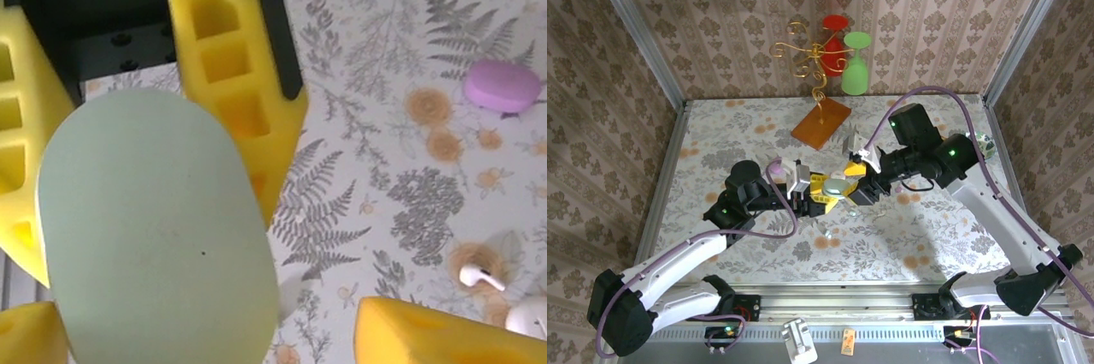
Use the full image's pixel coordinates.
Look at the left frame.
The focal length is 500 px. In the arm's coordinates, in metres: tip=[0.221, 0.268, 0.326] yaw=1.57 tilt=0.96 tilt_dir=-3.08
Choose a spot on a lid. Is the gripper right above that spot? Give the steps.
Lid: at (156, 264)
Where the gripper would land: (210, 324)
Gap right in the image ≈ -0.008 m
Gap up in the image ≈ 0.009 m
Image right, in the arm's axes = (cos(yaw), sin(yaw)) = (cos(1.57), sin(1.57)) = (0.001, 1.000)
Image up, in the arm's axes = (-sin(yaw), cos(yaw)) = (-1.000, 0.001)
Move = gap right · image right + gap up · image up = -0.008 · (0.001, 1.000) + 0.009 · (-1.000, 0.001) = (-0.009, -0.008) m
Target = tip + move = (0.221, 0.268) + (-0.009, -0.008) = (0.212, 0.260) m
Distance to move = √((-0.009)² + (-0.008)²) = 0.012 m
Lined up (within 0.02 m)? 0.012 < 0.02, so yes
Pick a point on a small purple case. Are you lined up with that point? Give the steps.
Small purple case: at (504, 86)
Where the gripper would land: (210, 324)
Gap right in the image ≈ 0.233 m
Gap up in the image ≈ 0.229 m
Image right, in the arm's axes = (cos(yaw), sin(yaw)) = (cos(1.57), sin(1.57)) = (0.001, 1.000)
Image up, in the arm's axes = (-sin(yaw), cos(yaw)) = (-1.000, 0.001)
Move = gap right · image right + gap up · image up = 0.233 · (0.001, 1.000) + 0.229 · (-1.000, 0.001) = (-0.229, 0.233) m
Target = tip + move = (0.221, 0.268) + (-0.229, 0.233) = (-0.008, 0.501) m
Distance to move = √((-0.229)² + 0.233²) = 0.327 m
Lined up (within 0.02 m)? 0.327 ≥ 0.02, so no
